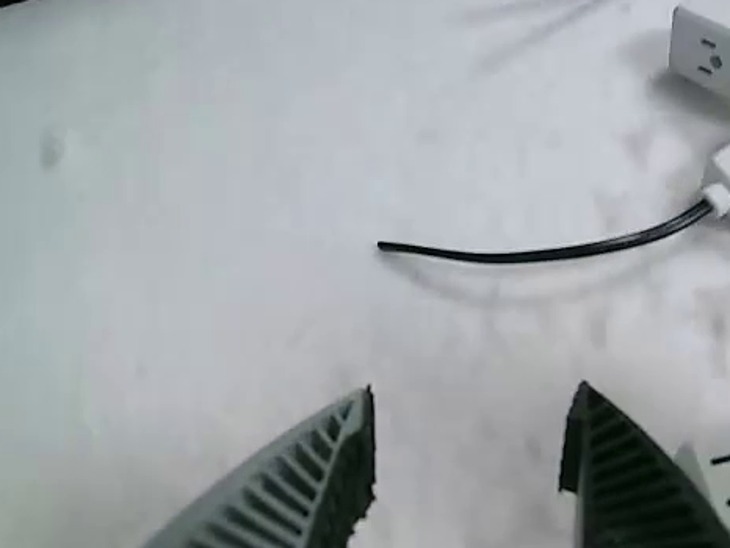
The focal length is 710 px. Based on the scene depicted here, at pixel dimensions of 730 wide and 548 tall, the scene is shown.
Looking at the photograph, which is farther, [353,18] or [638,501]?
[353,18]

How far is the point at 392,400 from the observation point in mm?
230

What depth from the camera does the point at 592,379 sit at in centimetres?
21.8

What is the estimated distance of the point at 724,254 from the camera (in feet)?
0.733

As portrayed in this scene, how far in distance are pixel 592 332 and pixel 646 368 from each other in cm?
1.9

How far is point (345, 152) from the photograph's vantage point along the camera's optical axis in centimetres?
26.4

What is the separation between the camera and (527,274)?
234mm

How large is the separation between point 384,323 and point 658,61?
136 mm

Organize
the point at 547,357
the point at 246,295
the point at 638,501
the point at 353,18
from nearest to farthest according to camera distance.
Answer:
the point at 638,501
the point at 547,357
the point at 246,295
the point at 353,18

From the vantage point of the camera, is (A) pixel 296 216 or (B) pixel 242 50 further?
(B) pixel 242 50

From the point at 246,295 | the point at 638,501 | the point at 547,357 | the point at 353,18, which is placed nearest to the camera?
the point at 638,501

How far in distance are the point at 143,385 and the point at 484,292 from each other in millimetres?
122

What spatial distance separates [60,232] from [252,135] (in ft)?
0.275

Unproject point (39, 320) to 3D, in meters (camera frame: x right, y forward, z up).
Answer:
(-0.120, 0.271, -0.017)

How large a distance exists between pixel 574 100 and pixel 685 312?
0.278ft

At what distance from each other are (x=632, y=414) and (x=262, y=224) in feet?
0.465

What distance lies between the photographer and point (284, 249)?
0.843ft

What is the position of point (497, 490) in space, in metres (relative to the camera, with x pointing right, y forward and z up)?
(0.040, 0.214, -0.065)

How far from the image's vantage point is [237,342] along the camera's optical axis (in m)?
0.250

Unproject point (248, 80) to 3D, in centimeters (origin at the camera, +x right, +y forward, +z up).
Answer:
(-4.6, 28.4, 7.6)

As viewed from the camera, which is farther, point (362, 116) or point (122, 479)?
point (362, 116)

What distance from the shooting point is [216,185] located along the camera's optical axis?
272 millimetres

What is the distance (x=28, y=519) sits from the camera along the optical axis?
244 mm
